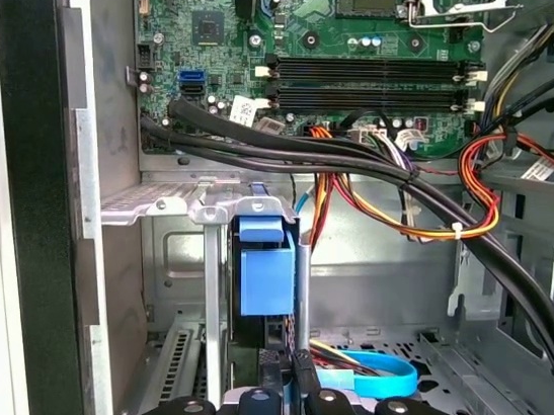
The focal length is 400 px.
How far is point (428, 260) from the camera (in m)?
0.326
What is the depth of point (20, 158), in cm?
12.8
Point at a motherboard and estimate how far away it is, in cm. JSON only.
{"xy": [285, 43], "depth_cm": 27.8}
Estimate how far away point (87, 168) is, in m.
0.136
